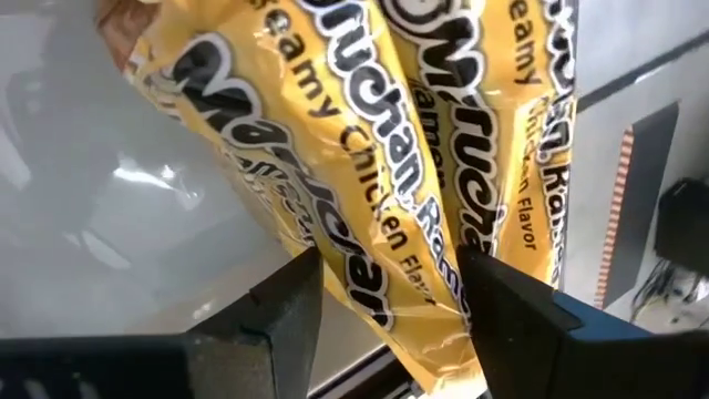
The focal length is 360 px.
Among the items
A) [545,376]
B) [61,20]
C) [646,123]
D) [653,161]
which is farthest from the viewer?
[653,161]

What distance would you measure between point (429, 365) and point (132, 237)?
13.0cm

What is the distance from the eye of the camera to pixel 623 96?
1.759 meters

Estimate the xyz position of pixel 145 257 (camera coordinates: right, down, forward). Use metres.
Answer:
(-0.094, 0.025, 0.155)

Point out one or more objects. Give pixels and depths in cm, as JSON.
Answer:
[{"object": "yellow packet", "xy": [366, 237], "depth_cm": 7.6}]

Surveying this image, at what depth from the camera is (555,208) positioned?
10.2 cm

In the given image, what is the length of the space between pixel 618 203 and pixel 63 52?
2.639 meters

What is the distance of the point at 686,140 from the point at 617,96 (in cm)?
97.6

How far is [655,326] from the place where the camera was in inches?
128.28

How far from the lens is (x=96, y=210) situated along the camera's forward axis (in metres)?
0.141

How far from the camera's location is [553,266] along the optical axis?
4.19 inches

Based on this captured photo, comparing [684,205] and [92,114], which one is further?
[684,205]

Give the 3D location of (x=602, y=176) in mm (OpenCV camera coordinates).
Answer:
(1318, -126, 1963)

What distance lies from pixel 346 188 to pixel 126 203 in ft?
0.388

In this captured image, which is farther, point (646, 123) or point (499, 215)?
point (646, 123)

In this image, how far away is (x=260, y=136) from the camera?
0.219 ft

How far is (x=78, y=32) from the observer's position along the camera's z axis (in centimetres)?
11.9

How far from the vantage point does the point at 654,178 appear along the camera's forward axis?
2.266 meters
